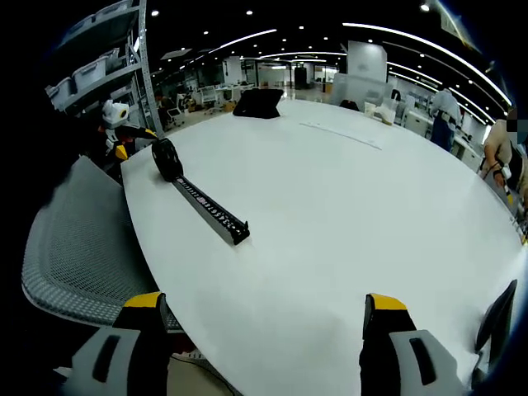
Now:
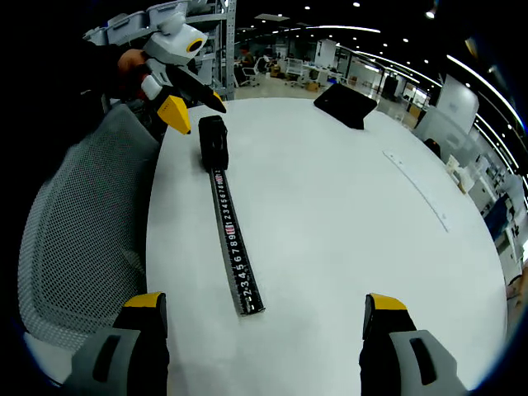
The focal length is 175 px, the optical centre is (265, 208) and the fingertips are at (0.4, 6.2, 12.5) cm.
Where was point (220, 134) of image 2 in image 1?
[172, 150]
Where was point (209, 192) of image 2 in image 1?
[178, 194]
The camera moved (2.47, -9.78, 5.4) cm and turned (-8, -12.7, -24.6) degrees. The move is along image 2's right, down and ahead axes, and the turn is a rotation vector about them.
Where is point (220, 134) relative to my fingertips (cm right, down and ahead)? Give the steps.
In image 1: (172, 150)
Lens distortion: too large to triangulate
Depth by eye ≈ 26.2 cm
Right of the camera ≈ -7.3 cm
Down from the camera ≈ -12.1 cm
From the fingertips = (right, down, depth) - fingertips = (-7.3, -12.1, 26.2) - (0.4, 6.2, 12.5) = (-7.7, -18.3, 13.7) cm
Is that point where the fingertips would close? no
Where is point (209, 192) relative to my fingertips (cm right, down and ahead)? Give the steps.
In image 1: (178, 194)
Lens distortion: too large to triangulate
Depth by eye ≈ 25.9 cm
Right of the camera ≈ -8.7 cm
Down from the camera ≈ -2.5 cm
From the fingertips = (right, down, depth) - fingertips = (-8.7, -2.5, 25.9) - (0.4, 6.2, 12.5) = (-9.1, -8.7, 13.4) cm
Is that point where the fingertips would close? no
